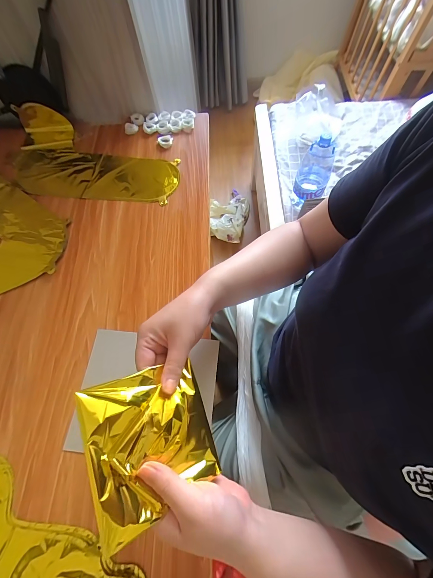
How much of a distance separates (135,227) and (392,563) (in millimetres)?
574

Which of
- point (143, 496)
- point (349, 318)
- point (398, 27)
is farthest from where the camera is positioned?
point (398, 27)

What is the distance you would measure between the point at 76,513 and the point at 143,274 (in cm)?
32.4

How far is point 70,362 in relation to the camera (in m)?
0.386

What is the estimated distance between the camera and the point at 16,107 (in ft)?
1.813

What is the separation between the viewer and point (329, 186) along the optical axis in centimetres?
90.2

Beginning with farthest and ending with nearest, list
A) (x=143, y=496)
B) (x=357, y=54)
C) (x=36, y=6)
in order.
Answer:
1. (x=357, y=54)
2. (x=36, y=6)
3. (x=143, y=496)

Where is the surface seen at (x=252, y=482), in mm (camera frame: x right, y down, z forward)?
(69, 368, 492)

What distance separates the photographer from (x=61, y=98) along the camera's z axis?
0.545 m

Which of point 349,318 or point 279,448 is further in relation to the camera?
point 279,448

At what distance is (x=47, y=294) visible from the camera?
42.9 cm

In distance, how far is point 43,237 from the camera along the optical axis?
1.555 ft

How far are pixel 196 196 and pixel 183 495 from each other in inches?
17.83

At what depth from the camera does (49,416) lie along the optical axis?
0.360 metres

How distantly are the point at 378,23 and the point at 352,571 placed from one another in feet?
5.734

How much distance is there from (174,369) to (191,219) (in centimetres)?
29.9

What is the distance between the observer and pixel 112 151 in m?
0.553

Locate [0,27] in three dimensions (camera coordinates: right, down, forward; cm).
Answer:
(-38.4, -46.5, 46.0)

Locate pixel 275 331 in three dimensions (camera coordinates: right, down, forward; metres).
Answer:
(0.131, 0.095, 0.576)

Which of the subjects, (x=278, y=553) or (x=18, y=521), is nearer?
(x=278, y=553)

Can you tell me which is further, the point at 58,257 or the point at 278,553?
the point at 58,257

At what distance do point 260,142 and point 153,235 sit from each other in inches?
40.26

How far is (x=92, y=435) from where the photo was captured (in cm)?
23.3
